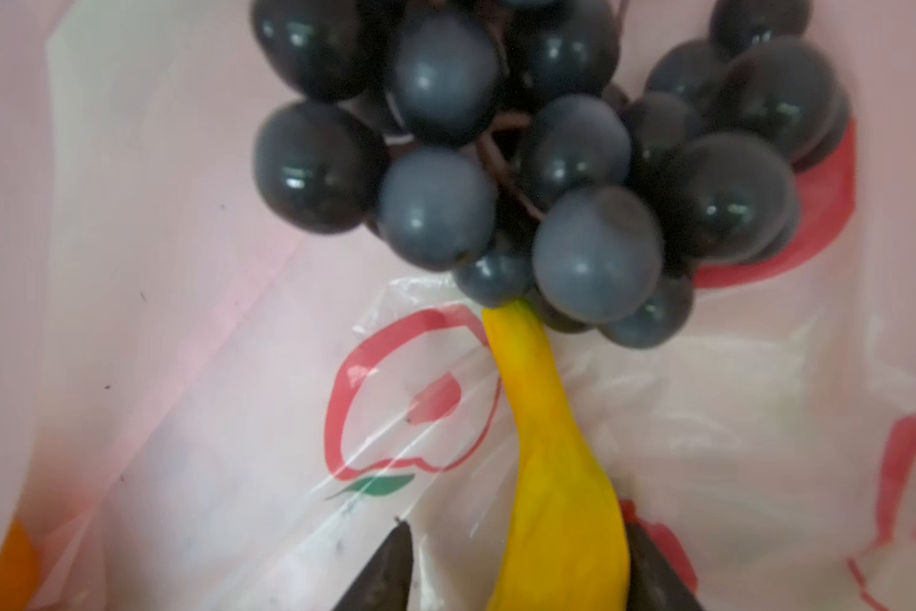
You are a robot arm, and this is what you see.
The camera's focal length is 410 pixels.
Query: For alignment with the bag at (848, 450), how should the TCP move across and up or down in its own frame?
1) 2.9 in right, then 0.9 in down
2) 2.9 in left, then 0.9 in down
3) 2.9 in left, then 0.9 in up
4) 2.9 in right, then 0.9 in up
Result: 4) 2.9 in right, then 0.9 in up
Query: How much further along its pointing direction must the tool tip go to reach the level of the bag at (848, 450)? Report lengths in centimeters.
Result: 0.6 cm
